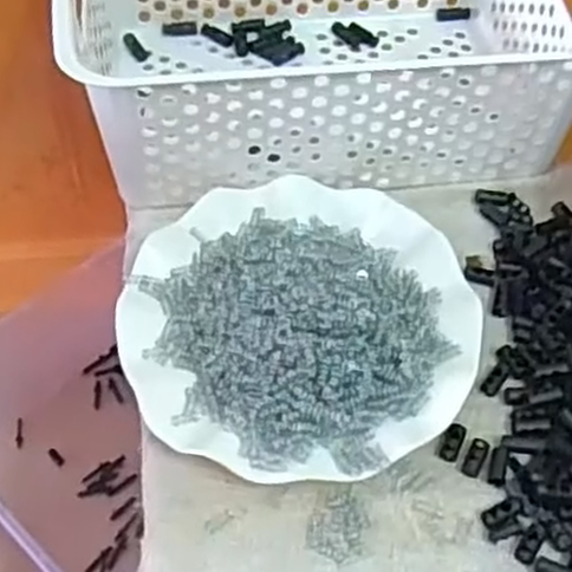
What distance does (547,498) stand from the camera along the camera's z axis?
425 mm

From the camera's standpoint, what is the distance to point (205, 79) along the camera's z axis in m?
0.447

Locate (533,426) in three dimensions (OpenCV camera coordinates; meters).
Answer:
(0.125, 0.070, 0.449)

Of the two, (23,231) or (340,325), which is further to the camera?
(23,231)

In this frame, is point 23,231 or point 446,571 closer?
point 446,571

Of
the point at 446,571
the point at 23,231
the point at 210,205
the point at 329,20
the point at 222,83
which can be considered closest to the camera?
the point at 446,571

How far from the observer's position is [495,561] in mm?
412

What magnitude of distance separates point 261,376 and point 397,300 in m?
0.085

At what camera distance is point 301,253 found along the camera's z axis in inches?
18.11

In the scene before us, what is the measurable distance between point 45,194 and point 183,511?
1.893ft

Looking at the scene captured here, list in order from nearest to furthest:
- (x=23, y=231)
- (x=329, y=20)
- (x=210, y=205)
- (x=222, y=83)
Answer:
(x=222, y=83)
(x=210, y=205)
(x=329, y=20)
(x=23, y=231)

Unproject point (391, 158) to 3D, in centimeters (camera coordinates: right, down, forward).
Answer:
(6.2, -7.5, 52.2)

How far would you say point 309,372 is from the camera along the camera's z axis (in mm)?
434

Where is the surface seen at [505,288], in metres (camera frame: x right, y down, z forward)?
(0.122, 0.002, 0.496)

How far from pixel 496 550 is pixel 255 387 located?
135 millimetres

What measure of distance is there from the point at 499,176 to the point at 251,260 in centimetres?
17.6

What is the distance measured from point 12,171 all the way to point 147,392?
0.523m

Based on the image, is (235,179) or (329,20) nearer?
(235,179)

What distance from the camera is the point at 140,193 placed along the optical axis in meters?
0.518

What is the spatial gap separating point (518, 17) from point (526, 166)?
13.3 centimetres

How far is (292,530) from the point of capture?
419mm

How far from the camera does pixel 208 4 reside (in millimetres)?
623

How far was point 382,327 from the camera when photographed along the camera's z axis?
0.444m
